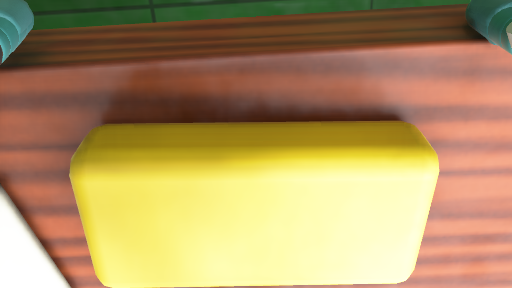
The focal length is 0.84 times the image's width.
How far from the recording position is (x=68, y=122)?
0.157m

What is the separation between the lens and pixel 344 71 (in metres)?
0.149

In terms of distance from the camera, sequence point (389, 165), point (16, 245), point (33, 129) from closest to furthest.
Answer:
point (389, 165) → point (33, 129) → point (16, 245)

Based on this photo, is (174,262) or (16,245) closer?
(174,262)

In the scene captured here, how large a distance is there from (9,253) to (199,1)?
30.67 inches

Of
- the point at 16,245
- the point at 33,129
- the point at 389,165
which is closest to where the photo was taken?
the point at 389,165

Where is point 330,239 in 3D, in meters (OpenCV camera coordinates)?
(0.025, 0.033, 0.148)

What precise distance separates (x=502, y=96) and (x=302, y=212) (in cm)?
8.4

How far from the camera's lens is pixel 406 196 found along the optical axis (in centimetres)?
13.9

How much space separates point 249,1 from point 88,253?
2.546 feet

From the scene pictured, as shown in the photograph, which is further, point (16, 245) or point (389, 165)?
point (16, 245)

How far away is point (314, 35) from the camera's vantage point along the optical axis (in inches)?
6.24

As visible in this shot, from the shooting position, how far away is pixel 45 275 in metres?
0.187

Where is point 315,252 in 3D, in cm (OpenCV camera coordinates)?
(2.1, 3.8, 15.1)

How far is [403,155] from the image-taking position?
135 millimetres

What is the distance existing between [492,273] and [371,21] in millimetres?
129

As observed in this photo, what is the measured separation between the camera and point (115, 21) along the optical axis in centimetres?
90.0

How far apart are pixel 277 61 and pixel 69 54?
74mm

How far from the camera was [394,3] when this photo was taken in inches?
35.16

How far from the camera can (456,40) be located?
145 mm

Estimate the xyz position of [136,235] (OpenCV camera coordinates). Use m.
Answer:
(-0.040, 0.031, 0.145)

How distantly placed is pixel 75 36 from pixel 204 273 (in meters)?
0.107

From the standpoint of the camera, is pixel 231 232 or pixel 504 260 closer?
pixel 231 232
